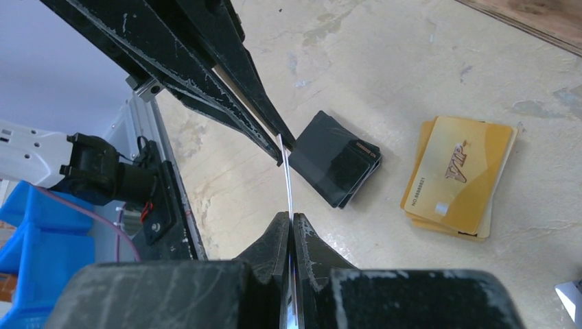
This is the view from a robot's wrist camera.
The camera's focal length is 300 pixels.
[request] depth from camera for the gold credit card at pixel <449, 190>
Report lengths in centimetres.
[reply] Its depth is about 23.2 cm.
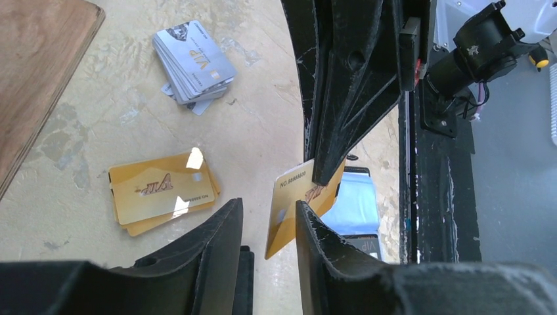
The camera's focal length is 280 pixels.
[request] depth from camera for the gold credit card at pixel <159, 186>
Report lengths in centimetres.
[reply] Its depth is about 26.6 cm.
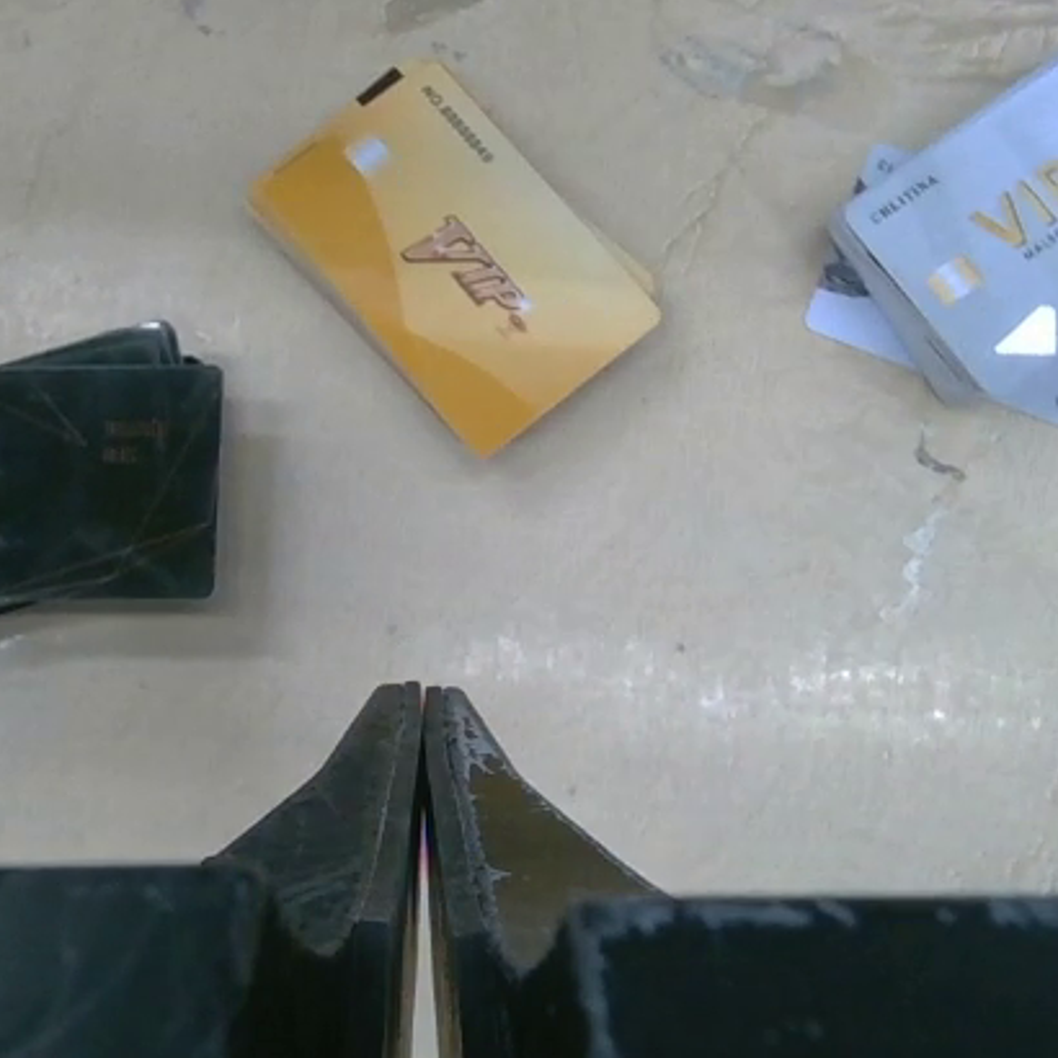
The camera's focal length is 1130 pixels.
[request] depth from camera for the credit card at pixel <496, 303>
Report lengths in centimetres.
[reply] Its depth is about 25.7 cm.
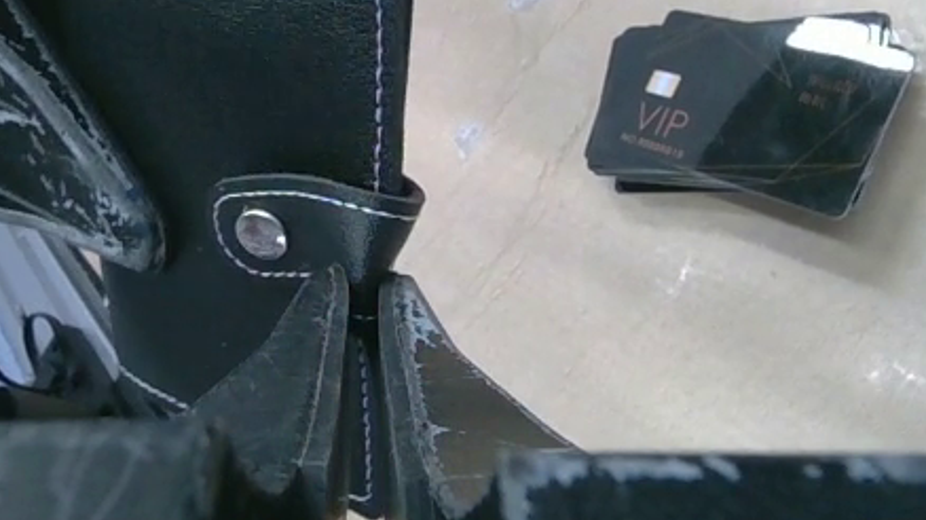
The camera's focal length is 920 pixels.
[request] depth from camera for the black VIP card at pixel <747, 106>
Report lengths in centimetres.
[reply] Its depth is about 29.2 cm.
